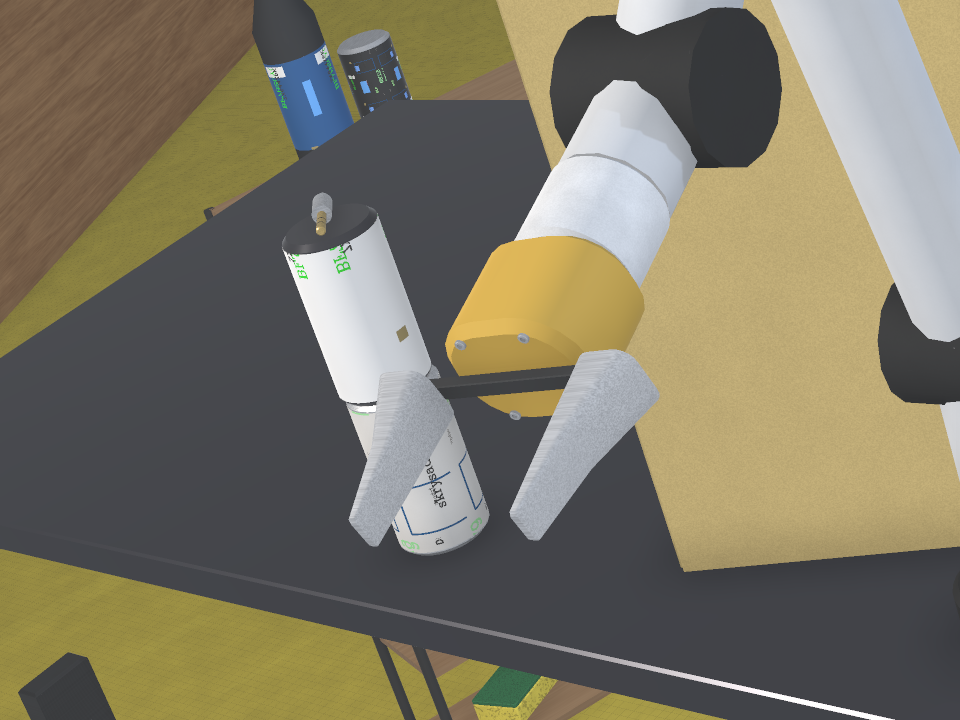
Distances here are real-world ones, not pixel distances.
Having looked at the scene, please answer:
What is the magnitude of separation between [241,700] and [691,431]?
200.9cm

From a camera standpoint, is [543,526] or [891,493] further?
[891,493]

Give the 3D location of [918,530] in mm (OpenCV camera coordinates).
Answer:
(265, 103, 1420)

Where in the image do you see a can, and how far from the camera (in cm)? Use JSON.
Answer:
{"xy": [355, 301], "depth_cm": 152.4}

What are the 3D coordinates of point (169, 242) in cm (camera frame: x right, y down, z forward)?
(-68.4, -25.9, 517.7)

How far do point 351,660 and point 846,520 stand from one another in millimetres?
1980

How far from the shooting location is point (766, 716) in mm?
1356

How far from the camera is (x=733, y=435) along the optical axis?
1427 mm

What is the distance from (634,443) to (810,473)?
0.259m

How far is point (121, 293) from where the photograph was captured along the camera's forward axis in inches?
89.39

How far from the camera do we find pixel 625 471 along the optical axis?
1.634 metres

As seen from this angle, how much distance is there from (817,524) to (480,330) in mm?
530

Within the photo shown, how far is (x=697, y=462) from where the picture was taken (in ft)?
4.741

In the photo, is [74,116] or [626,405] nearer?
[626,405]

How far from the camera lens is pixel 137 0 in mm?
5832

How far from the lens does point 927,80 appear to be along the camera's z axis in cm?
114.6

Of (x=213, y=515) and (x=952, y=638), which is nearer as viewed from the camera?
(x=952, y=638)

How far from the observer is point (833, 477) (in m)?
1.420
